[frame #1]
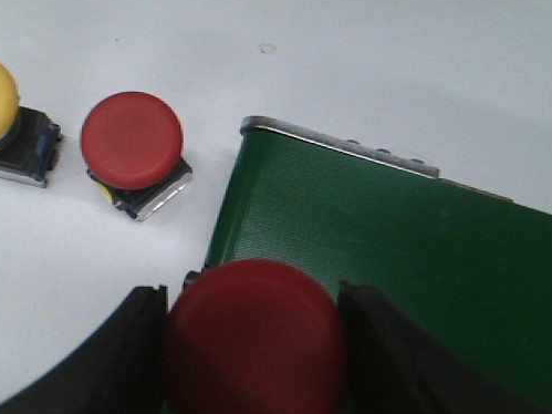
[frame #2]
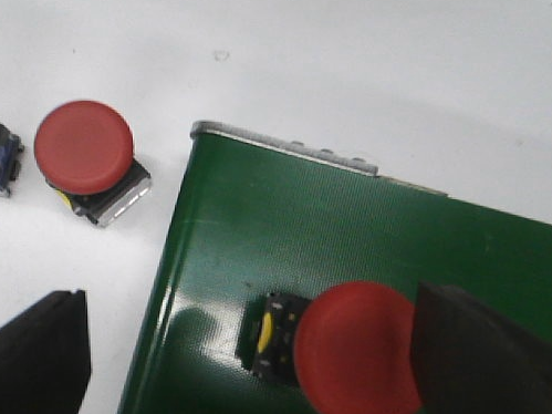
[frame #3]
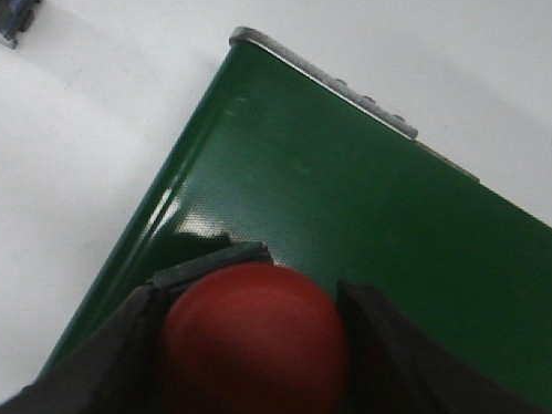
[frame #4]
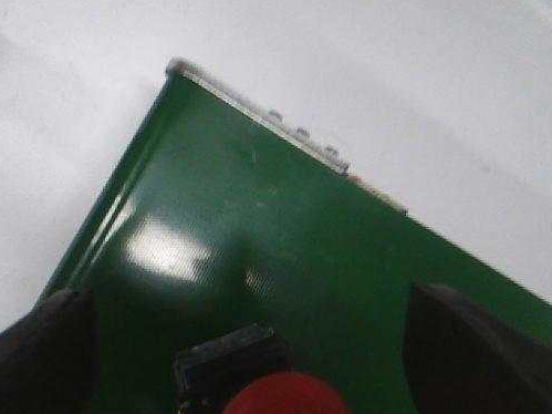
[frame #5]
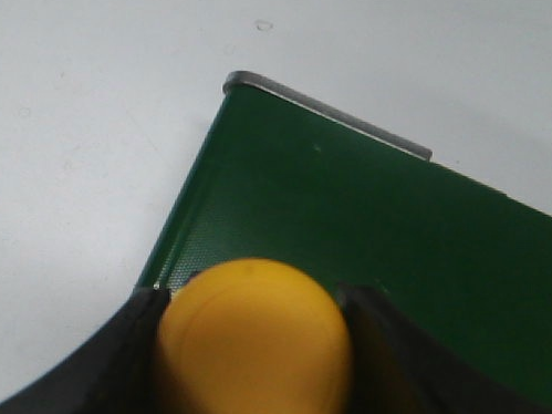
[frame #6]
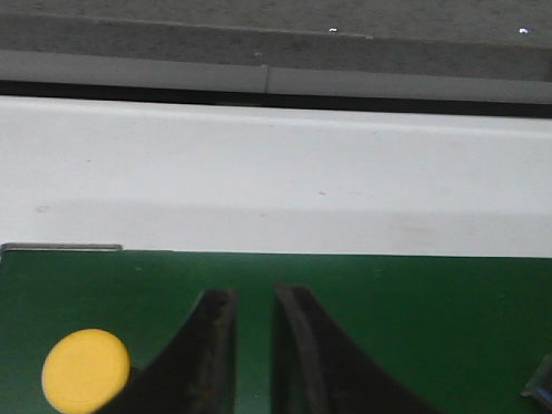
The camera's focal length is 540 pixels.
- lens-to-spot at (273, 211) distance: 17.6 inches
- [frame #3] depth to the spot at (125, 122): 10.2 inches
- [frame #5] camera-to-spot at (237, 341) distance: 4.0 inches
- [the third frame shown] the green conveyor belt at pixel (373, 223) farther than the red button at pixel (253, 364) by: 4.3 inches
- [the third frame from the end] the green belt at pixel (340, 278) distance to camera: 8.6 inches
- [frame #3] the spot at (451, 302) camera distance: 8.6 inches
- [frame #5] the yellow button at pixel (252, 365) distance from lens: 4.0 inches
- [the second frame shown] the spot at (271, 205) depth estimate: 8.8 inches
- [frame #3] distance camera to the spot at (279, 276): 4.4 inches
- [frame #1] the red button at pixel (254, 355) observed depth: 4.2 inches
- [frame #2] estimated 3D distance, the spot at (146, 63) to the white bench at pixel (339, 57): 4.4 inches
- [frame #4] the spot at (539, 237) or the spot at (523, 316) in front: the spot at (523, 316)
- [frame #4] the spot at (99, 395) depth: 7.5 inches
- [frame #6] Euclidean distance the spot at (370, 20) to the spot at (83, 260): 11.2 inches
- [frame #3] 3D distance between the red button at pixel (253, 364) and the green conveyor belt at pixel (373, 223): 4.7 inches
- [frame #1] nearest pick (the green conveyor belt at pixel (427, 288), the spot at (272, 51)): the green conveyor belt at pixel (427, 288)
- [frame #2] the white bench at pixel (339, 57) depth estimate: 12.6 inches
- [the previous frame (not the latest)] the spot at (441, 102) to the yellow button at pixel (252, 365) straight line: 9.0 inches
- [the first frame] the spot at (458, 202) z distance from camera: 8.7 inches
